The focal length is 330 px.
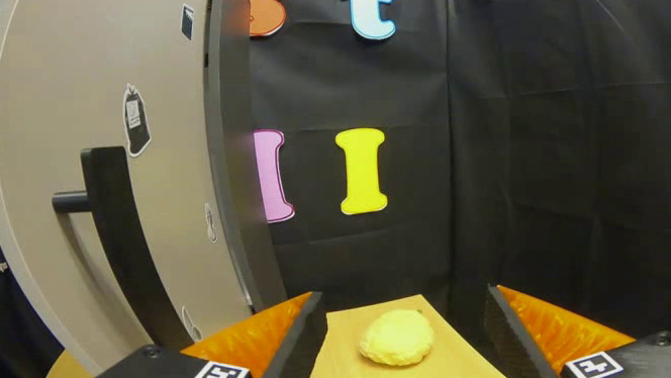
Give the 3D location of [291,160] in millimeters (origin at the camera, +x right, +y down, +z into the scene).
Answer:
(-144, -103, 1045)

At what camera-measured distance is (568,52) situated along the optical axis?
56.4cm

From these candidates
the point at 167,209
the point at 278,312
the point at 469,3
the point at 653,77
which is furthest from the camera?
the point at 469,3

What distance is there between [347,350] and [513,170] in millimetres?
749

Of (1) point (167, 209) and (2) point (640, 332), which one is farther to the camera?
(2) point (640, 332)

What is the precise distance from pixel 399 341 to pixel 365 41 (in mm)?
1065

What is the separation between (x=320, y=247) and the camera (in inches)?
44.26

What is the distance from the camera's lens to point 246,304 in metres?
0.42

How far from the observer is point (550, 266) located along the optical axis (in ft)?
2.42

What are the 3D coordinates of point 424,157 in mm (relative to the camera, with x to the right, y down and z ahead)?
(335, -134, 1176)

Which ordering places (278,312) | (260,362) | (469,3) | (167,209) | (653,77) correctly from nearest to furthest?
(260,362) < (278,312) < (167,209) < (653,77) < (469,3)

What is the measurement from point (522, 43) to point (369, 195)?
766 millimetres

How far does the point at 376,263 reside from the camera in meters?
1.20

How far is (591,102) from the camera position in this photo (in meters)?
0.54

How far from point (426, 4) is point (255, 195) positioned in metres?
1.12

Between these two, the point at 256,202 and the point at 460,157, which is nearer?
the point at 256,202

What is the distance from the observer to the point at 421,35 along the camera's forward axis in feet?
3.62

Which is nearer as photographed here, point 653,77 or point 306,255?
point 653,77

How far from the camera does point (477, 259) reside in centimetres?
110.4

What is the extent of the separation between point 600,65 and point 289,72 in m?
0.91

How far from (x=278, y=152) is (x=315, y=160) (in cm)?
13.1

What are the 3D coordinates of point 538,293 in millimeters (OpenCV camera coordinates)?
(578, 382, 787)

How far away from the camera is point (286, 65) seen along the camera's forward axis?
986 millimetres
